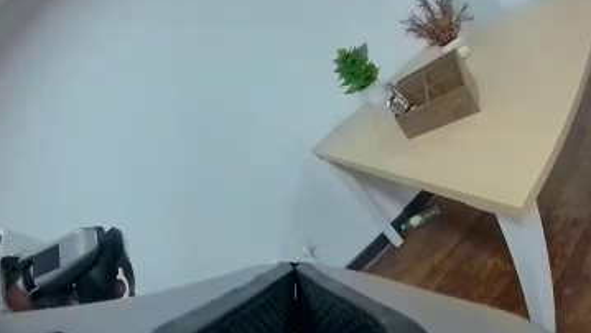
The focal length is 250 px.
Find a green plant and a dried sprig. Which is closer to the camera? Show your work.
Green plant: pixel (353, 70), depth: about 102.5 cm
Dried sprig: pixel (435, 20), depth: about 73.9 cm
Comparison: 73.9 < 102.5
Closer to the camera: dried sprig
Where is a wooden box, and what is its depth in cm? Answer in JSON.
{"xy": [438, 94], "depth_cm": 55.9}
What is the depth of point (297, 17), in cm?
120.2
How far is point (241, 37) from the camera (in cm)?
114.9
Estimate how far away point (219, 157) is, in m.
1.153
